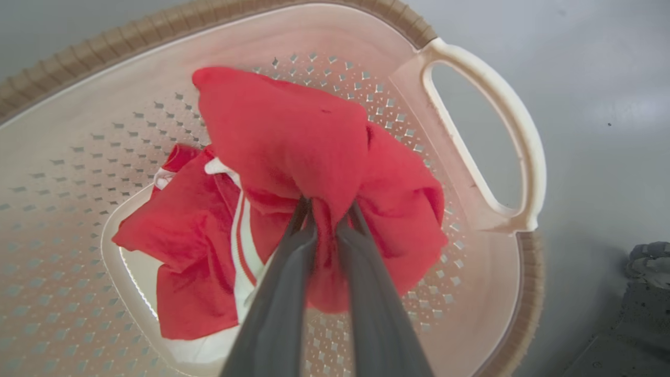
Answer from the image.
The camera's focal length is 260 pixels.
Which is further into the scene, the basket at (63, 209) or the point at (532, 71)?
point at (532, 71)

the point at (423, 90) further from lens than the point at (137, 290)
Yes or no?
no

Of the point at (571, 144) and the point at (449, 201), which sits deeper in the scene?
point at (571, 144)

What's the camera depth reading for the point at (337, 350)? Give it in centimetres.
20.8

